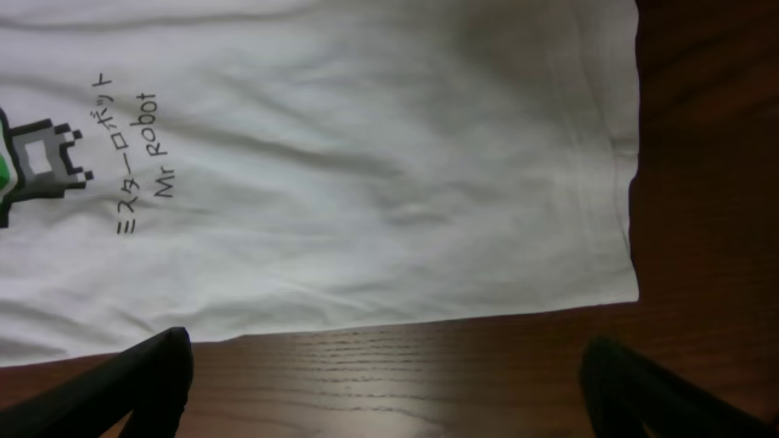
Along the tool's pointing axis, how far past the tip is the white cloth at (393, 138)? 17.0 centimeters
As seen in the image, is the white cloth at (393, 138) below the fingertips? no
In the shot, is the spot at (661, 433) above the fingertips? no
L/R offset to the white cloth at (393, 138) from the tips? 0.4 centimeters to the right
